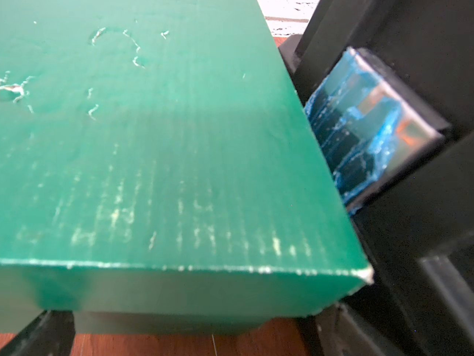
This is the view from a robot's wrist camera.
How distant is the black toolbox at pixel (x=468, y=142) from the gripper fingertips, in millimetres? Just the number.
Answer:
97
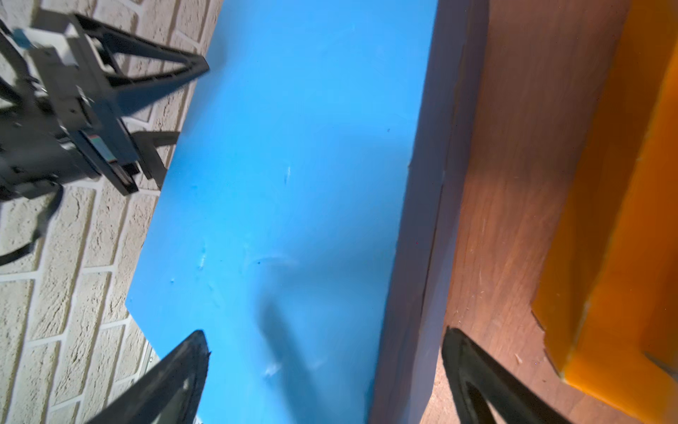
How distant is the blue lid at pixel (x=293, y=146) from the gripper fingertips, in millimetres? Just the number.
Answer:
84
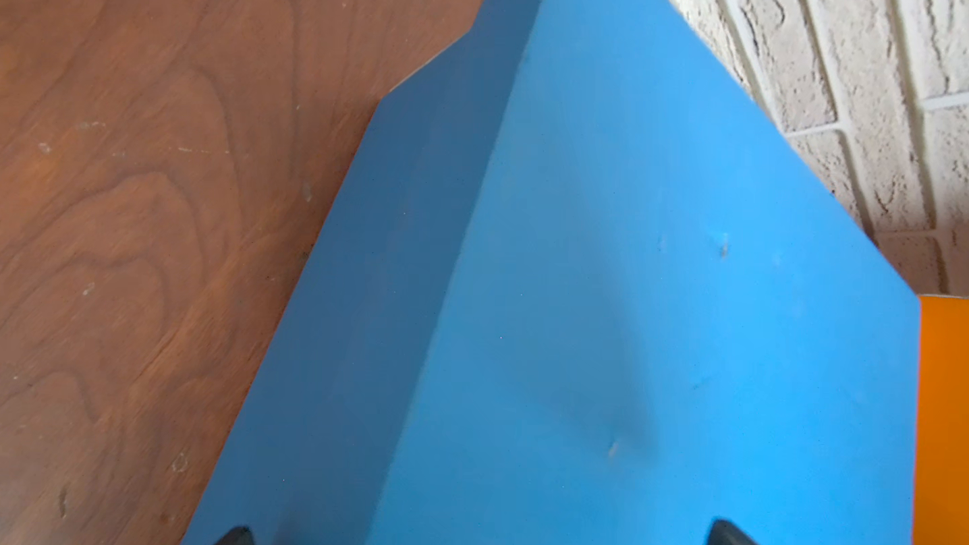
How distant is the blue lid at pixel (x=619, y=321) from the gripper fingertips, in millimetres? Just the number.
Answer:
55
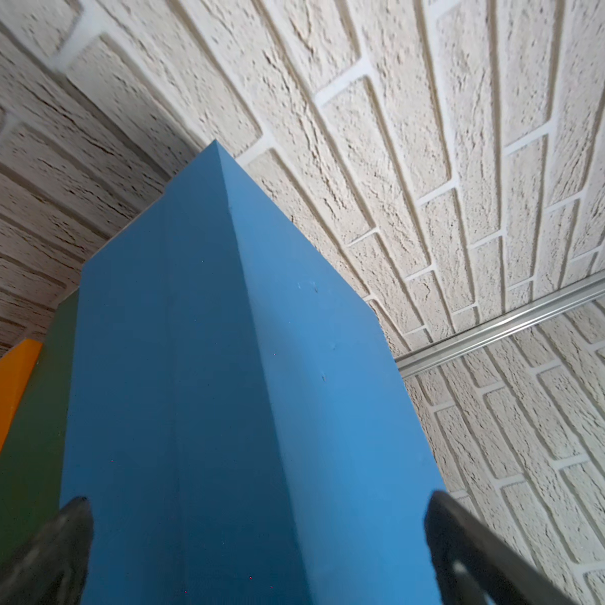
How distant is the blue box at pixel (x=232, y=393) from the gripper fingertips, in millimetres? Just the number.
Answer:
33
